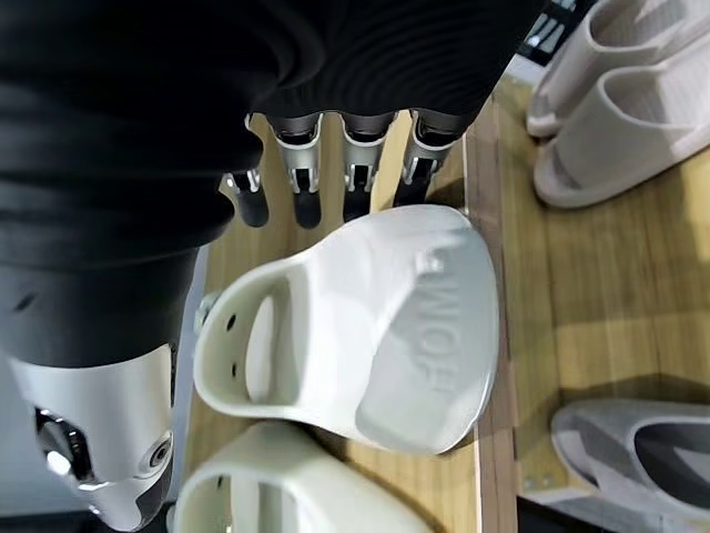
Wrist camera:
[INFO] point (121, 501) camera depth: 7.4 cm
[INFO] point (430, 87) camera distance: 7.5 cm
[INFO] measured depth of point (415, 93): 7.7 cm
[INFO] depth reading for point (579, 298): 37.5 cm
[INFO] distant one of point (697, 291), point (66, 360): point (697, 291)
